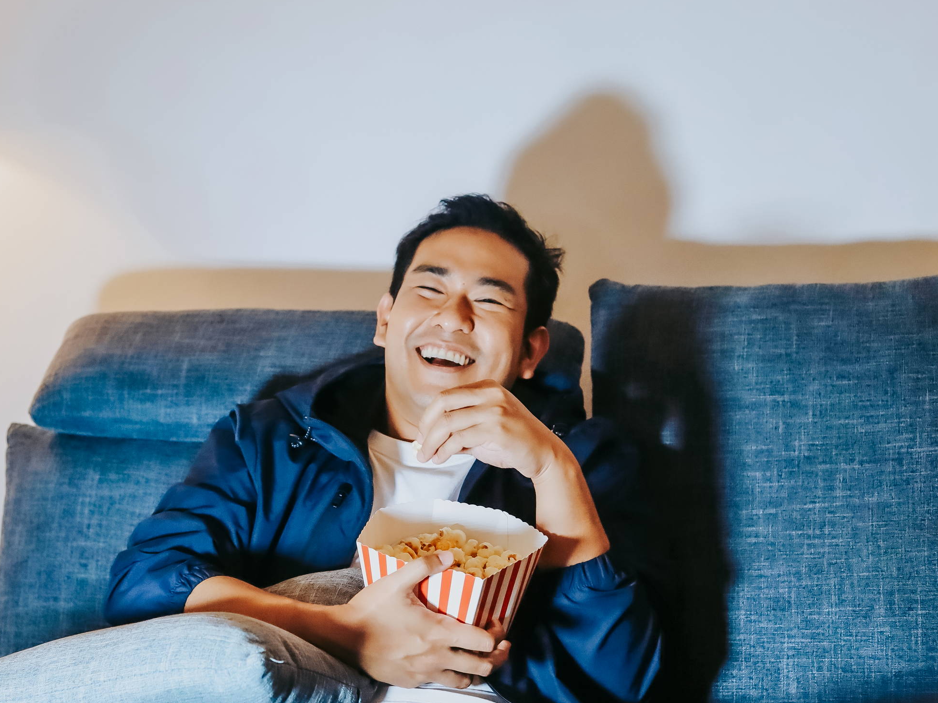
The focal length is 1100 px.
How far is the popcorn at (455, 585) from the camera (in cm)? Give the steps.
Edge pixels: (367, 522), (527, 584)
Real span ≈ 19.2 cm
Span in pixels = √((527 − 367)² + (584 − 522)²) = 172 px
Depth = focal length × real span ÷ span in pixels = 1100 × 19.2 ÷ 172 = 122.8 cm
